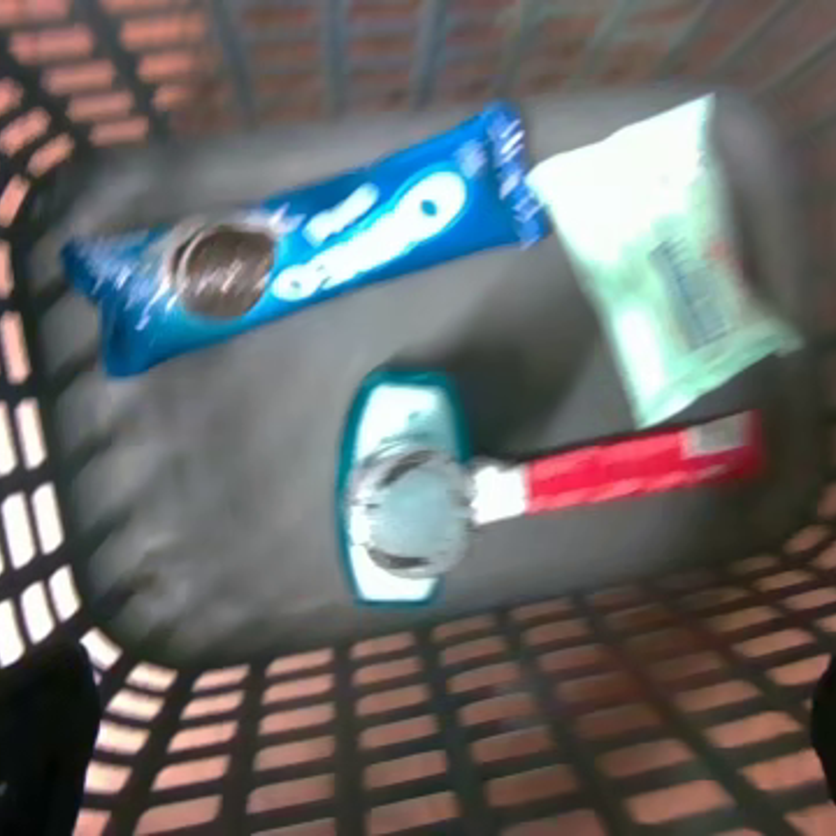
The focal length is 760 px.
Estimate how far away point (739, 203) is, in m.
0.367
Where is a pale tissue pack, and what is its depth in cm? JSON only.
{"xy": [628, 189], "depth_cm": 34.0}
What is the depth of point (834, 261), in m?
0.348
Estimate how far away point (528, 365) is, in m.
0.358
